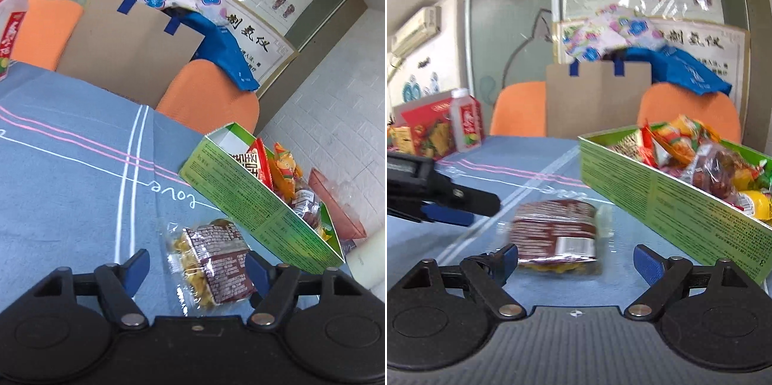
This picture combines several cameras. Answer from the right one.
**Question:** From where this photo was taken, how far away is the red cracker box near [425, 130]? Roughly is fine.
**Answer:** The camera is 405mm from the red cracker box near [425, 130].

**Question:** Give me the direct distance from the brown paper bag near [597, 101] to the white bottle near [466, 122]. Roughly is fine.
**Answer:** approx 494mm

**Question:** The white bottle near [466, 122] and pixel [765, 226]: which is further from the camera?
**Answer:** The more distant is the white bottle near [466, 122].

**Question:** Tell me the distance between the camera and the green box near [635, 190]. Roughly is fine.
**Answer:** Looks like 233mm.

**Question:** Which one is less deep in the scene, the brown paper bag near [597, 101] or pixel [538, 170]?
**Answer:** Pixel [538, 170] is the nearer one.

